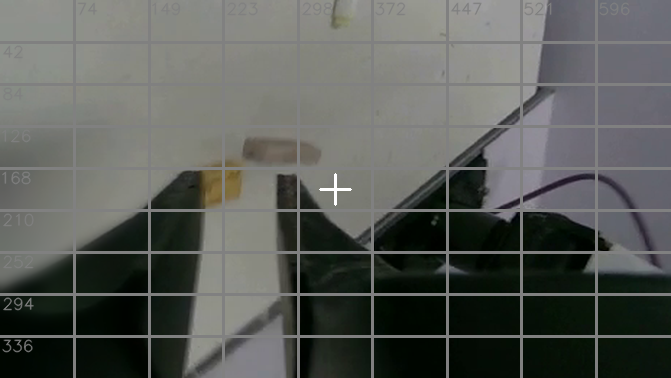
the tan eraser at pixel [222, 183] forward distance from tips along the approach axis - 9.9 centimeters.
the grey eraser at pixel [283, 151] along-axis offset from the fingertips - 12.8 centimeters.
